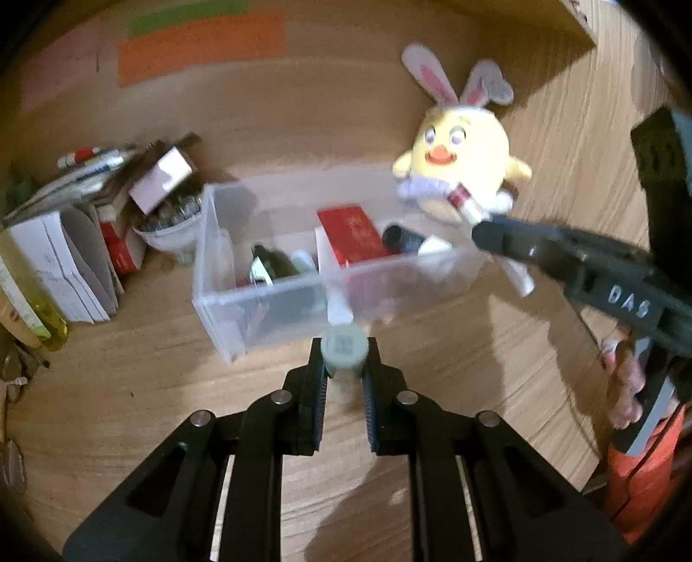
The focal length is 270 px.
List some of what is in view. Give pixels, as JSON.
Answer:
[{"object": "clear plastic rectangular bin", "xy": [268, 298]}, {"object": "pale cream cylindrical tube", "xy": [345, 352]}]

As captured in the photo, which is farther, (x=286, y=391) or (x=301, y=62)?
(x=301, y=62)

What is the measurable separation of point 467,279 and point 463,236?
55mm

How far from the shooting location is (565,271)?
0.290 feet

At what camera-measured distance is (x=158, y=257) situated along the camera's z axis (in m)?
0.270

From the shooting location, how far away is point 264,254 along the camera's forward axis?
223 mm

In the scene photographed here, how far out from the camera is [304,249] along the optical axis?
30.0 cm

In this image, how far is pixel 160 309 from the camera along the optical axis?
219 mm

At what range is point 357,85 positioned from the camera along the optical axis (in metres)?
0.296

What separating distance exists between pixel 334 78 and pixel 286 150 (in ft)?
0.399

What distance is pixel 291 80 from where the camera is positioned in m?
0.261

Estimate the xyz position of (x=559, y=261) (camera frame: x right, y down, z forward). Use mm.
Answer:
(97, -8, 92)

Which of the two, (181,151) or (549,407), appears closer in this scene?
(549,407)

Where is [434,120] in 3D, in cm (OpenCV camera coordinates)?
(12.3, -21.9, 30.4)

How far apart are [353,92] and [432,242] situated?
24.1cm

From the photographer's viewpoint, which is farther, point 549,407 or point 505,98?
point 505,98

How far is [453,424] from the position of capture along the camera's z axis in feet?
0.228

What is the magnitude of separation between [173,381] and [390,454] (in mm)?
189
